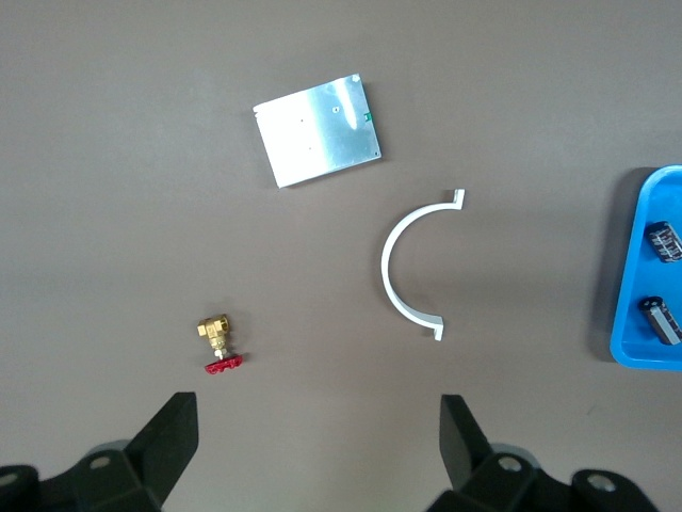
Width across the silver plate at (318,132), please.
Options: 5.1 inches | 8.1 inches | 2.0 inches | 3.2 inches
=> 5.1 inches
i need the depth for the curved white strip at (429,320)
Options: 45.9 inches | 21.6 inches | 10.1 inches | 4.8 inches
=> 21.6 inches
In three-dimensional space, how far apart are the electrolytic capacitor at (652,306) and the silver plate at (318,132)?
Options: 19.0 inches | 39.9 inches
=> 19.0 inches
